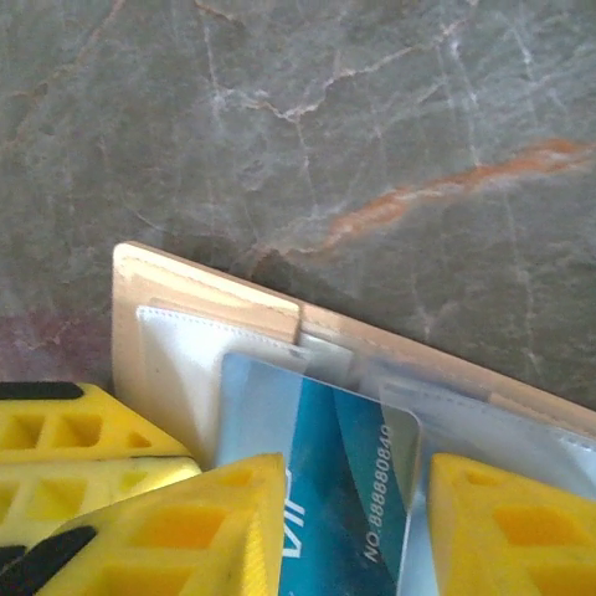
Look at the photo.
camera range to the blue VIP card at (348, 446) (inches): 4
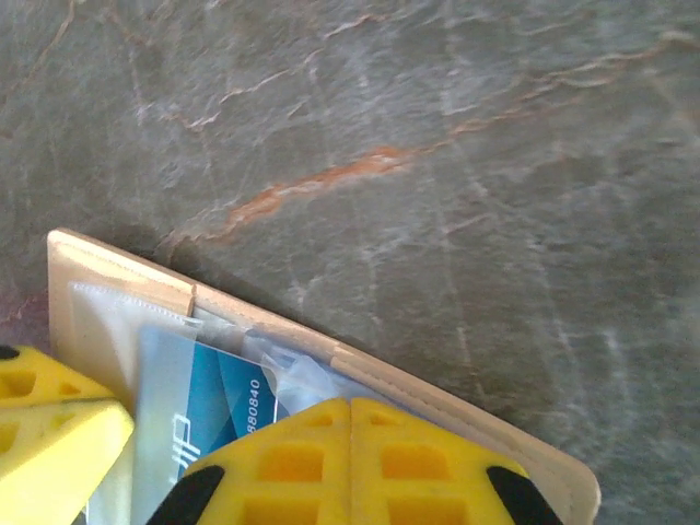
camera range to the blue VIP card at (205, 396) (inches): 4
